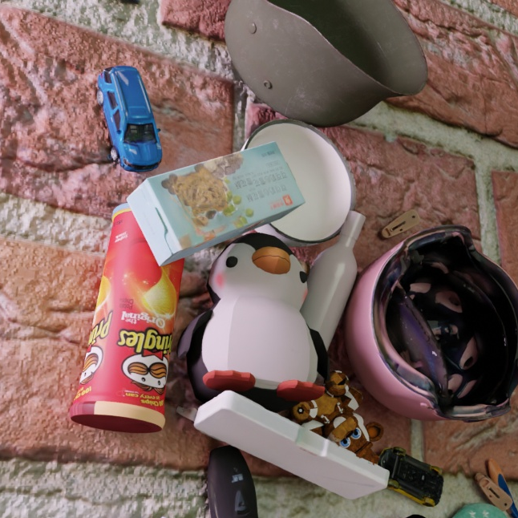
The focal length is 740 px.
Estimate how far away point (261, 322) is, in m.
0.70
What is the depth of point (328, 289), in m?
0.81
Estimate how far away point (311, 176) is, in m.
0.84
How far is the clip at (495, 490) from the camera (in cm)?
95.6
